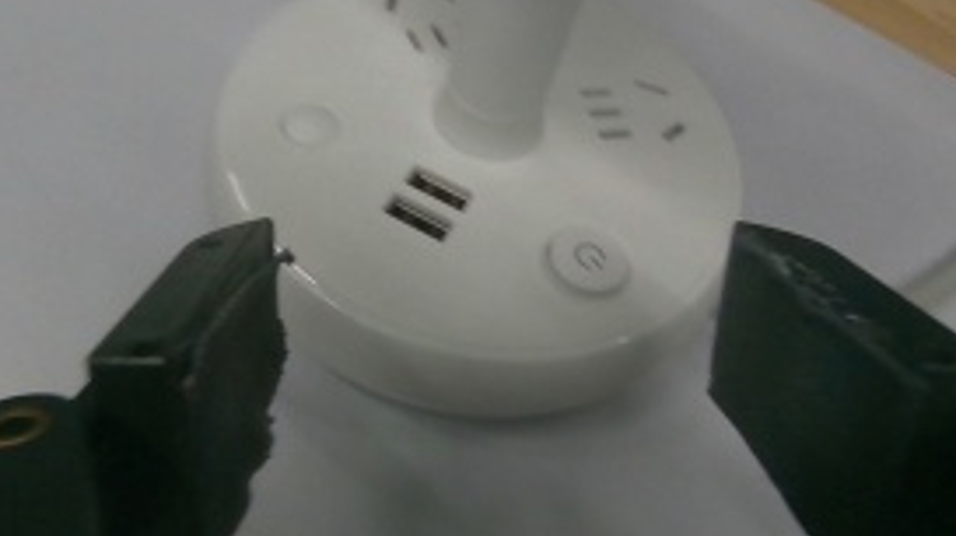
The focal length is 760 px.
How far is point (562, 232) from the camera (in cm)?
14.9
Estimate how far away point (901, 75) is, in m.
0.244
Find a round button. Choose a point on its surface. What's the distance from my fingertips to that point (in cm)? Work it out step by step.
Where the fingertips would meet: pixel (482, 278), depth ≈ 11.2 cm
Round button: pixel (586, 257), depth ≈ 14.7 cm
Forward = object depth − fingertip depth = 14.7 − 11.2 = 3.5 cm
Right of the fingertips ≈ 2.3 cm
Down from the fingertips ≈ -0.2 cm
Straight-line distance = √(forward² + right² + down²) = √(3.5² + 2.3² + (-0.2)²) = 4.2 cm
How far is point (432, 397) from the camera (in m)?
0.142
